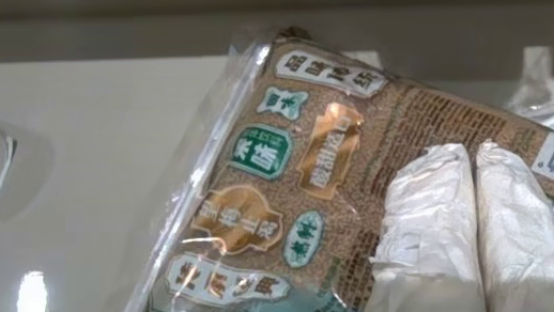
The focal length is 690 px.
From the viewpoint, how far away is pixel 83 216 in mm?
495

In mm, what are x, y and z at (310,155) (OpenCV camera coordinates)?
(19, 1, 400)

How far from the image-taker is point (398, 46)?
469 millimetres

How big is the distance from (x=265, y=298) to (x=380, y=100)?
0.412 ft

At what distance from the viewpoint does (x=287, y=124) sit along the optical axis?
409 mm

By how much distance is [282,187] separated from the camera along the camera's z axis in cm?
40.2

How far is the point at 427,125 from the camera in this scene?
1.228ft

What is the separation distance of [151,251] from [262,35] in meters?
0.160

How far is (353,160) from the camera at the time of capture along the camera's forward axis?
1.281 ft

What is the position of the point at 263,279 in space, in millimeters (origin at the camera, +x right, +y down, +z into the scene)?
(-7, 70, 395)

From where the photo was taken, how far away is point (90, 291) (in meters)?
0.483

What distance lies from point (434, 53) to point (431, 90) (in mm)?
85

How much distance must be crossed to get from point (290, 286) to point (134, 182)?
153 millimetres

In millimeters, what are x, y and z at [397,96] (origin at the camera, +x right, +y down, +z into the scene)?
(66, -32, 388)

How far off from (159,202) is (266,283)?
0.402 feet

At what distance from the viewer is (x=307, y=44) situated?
45.2 cm

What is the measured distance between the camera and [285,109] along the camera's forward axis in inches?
16.30

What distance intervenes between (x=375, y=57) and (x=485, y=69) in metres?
0.073
